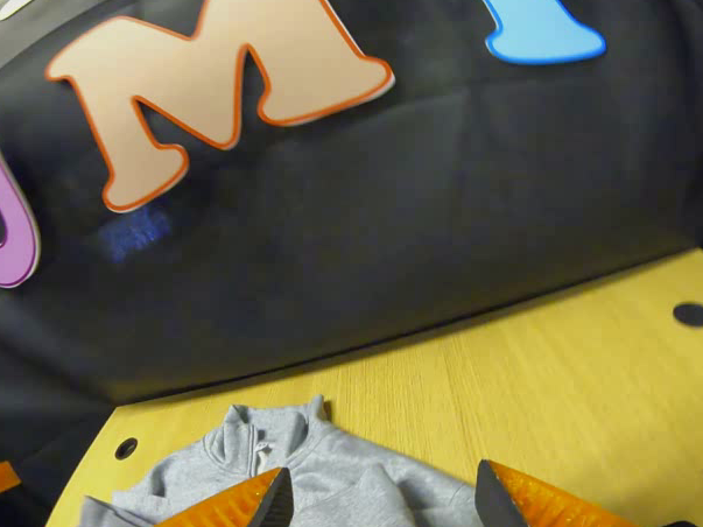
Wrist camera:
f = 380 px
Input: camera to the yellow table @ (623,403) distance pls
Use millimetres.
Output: Approx. 272 mm.
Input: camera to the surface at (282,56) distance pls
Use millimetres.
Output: Approx. 359 mm.
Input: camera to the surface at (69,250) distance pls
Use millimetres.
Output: Approx. 428 mm.
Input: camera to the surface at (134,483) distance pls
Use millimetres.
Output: Approx. 400 mm.
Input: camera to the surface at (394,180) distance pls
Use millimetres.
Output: Approx. 412 mm.
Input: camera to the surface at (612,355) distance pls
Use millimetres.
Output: Approx. 339 mm.
